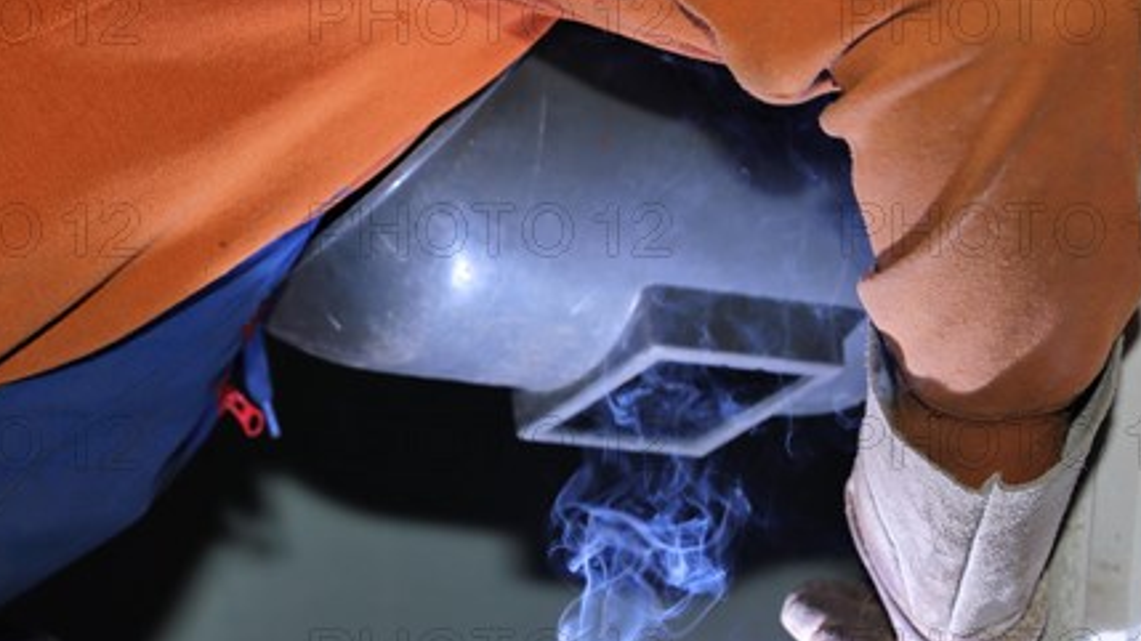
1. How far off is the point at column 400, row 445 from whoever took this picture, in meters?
1.791m.
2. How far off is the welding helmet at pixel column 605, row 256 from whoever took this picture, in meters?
1.204m.
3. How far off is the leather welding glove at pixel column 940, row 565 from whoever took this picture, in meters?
1.089m.
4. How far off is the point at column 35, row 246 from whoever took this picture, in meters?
1.058m.
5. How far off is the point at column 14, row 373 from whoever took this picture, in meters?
1.129m.
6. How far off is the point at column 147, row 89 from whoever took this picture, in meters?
1.030m.
